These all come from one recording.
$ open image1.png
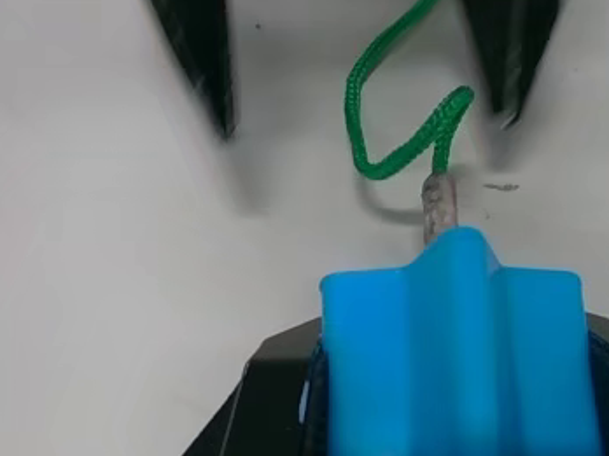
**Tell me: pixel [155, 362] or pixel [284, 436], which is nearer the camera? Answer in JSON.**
{"answer": "pixel [284, 436]"}

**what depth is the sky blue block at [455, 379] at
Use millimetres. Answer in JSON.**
{"answer_mm": 68}

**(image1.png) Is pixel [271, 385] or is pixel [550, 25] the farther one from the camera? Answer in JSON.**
{"answer": "pixel [550, 25]"}

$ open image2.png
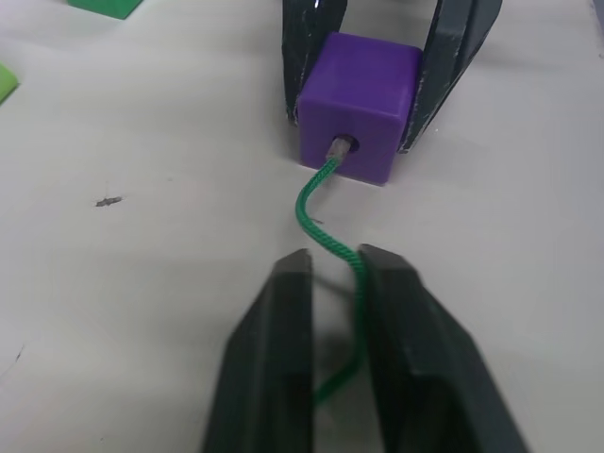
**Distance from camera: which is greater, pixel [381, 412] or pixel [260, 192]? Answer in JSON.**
{"answer": "pixel [260, 192]"}

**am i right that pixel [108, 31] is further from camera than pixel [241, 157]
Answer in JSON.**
{"answer": true}

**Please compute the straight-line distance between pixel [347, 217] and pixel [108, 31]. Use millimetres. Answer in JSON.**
{"answer_mm": 134}

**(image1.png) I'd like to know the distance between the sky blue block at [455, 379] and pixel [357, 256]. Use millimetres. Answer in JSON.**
{"answer_mm": 40}

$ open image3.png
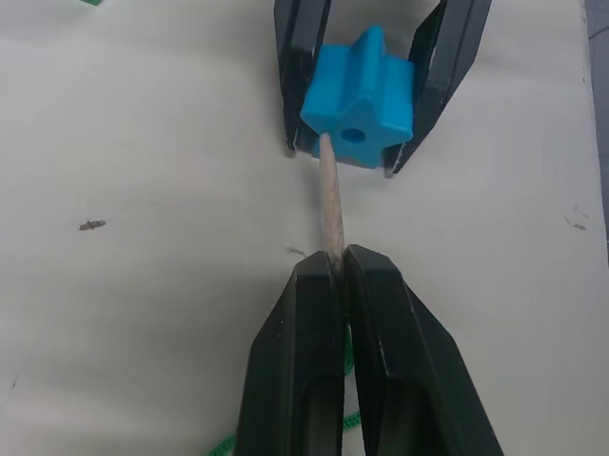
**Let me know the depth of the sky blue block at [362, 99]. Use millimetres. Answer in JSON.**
{"answer_mm": 101}

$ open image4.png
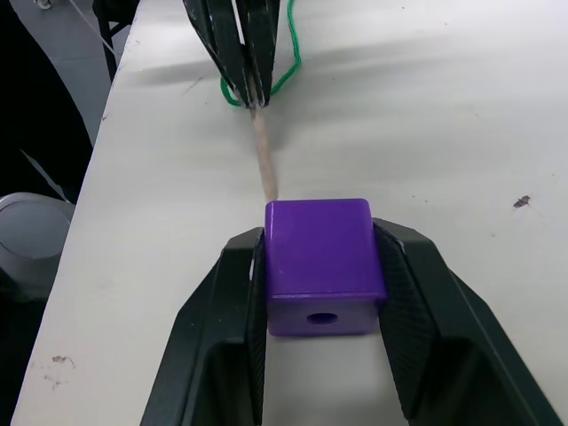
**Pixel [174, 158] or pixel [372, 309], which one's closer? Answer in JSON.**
{"answer": "pixel [372, 309]"}

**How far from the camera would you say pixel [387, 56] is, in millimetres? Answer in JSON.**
{"answer_mm": 168}

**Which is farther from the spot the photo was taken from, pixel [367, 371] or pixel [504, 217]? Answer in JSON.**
{"answer": "pixel [504, 217]"}

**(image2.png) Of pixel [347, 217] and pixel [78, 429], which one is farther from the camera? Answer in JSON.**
{"answer": "pixel [347, 217]"}

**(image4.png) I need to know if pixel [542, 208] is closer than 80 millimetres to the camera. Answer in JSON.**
{"answer": false}

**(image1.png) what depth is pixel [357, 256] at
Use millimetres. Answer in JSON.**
{"answer_mm": 106}

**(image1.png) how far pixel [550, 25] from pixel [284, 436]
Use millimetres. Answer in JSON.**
{"answer_mm": 66}

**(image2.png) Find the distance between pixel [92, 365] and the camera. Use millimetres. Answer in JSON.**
{"answer_mm": 92}

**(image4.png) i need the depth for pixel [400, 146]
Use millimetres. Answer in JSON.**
{"answer_mm": 134}

